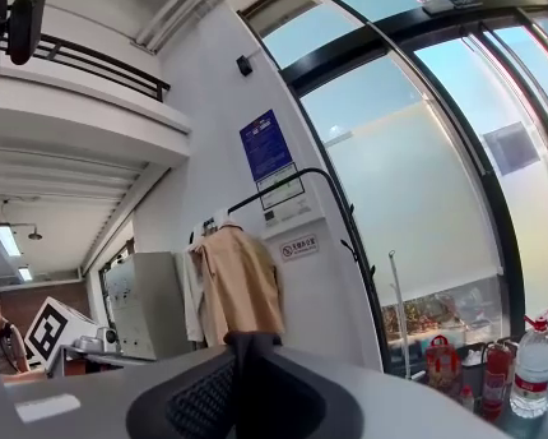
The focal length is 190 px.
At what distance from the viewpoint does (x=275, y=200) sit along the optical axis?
128.1 cm

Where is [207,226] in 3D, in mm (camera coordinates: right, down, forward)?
(-459, 42, 1275)

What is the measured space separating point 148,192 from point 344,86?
2413 millimetres

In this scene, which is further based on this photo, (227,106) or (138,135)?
(227,106)

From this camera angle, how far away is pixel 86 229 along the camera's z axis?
2.402m

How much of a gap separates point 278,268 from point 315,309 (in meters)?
0.355

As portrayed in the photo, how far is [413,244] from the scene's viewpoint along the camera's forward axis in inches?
45.60

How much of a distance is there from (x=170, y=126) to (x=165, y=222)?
99.4 cm

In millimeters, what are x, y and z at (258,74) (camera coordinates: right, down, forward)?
(-114, -1270, 1520)

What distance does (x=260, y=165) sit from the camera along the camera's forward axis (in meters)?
1.375

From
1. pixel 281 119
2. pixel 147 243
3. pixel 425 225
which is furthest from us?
pixel 147 243

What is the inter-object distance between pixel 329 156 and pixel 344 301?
1.080 meters

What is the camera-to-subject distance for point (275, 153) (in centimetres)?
132.5

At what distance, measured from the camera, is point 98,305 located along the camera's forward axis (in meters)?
2.911

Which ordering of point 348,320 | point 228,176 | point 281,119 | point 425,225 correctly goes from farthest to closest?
point 228,176
point 281,119
point 425,225
point 348,320

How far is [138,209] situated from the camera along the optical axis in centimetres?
227.6

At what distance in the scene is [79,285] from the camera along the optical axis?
3.022 meters

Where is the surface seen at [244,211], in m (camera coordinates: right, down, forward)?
(-0.217, -0.063, 1.399)

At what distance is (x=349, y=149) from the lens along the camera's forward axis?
1.450 m

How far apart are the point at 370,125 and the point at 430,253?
1.017 m

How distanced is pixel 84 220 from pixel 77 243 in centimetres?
93.1

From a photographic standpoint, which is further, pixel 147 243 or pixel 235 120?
pixel 147 243

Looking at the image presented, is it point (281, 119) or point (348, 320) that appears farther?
point (281, 119)
